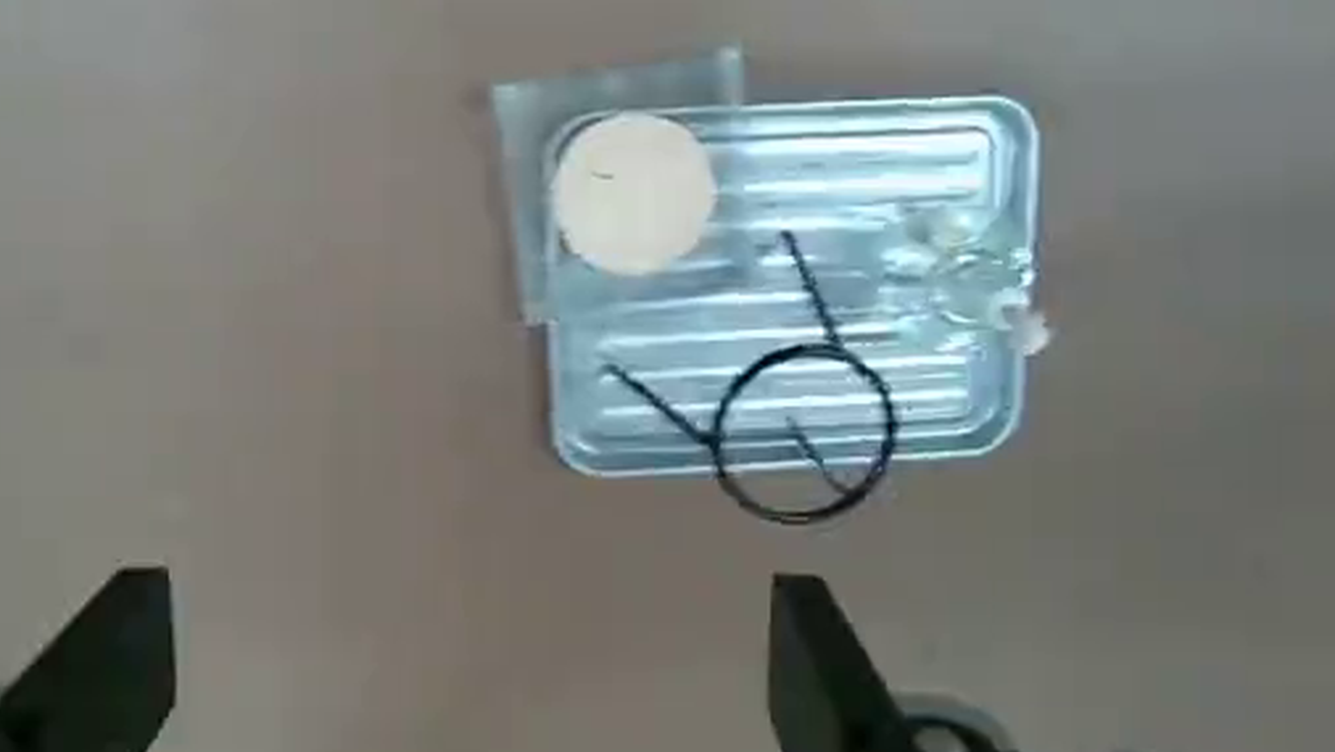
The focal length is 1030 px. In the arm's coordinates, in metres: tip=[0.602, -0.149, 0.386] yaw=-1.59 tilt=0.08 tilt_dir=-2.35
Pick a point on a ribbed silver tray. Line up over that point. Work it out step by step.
Ribbed silver tray: pixel (835, 175)
Going straight down, the gripper lands at: (487, 221)
Offset right in the image ≈ 0.184 m
Offset up in the image ≈ 0.022 m
Image right, in the arm's axes = (cos(yaw), sin(yaw)) = (cos(-1.59), sin(-1.59)) = (-0.019, -1.000)
Image up, in the arm's axes = (-sin(yaw), cos(yaw)) = (1.000, -0.019)
Move = offset right · image right + offset up · image up = 0.184 · (-0.019, -1.000) + 0.022 · (1.000, -0.019) = (0.019, -0.184) m
Target = tip + move = (0.602, -0.149) + (0.019, -0.184) = (0.621, -0.333) m
Distance to move = √(0.019² + (-0.184)²) = 0.185 m
Already lined up (within 0.02 m)? 0.185 ≥ 0.02, so no
